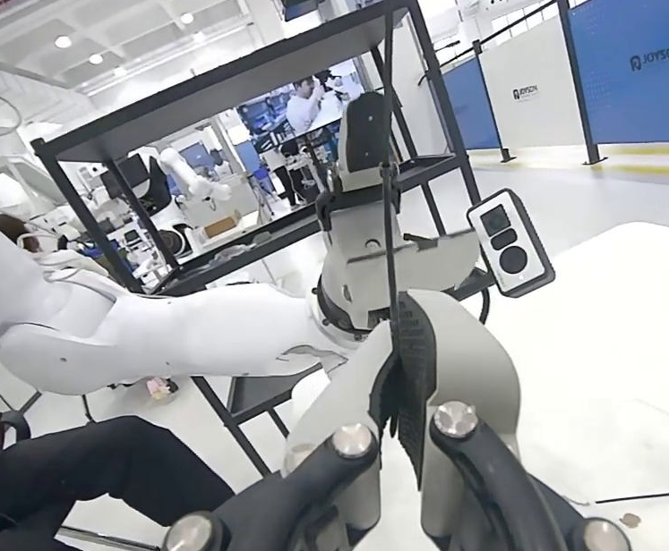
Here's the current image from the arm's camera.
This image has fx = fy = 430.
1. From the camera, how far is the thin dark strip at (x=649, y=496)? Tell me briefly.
Roughly 257 mm.
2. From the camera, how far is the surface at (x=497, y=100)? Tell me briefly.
Roughly 3065 mm.
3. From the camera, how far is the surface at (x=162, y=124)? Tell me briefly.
Roughly 877 mm.
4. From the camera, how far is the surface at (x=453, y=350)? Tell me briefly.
Roughly 94 mm.
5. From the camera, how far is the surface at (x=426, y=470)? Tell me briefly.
Roughly 84 mm.
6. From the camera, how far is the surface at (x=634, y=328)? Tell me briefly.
Roughly 400 mm.
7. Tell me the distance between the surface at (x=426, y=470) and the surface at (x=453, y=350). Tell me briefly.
About 26 mm apart.
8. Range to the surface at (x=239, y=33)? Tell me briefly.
4449 mm, roughly.
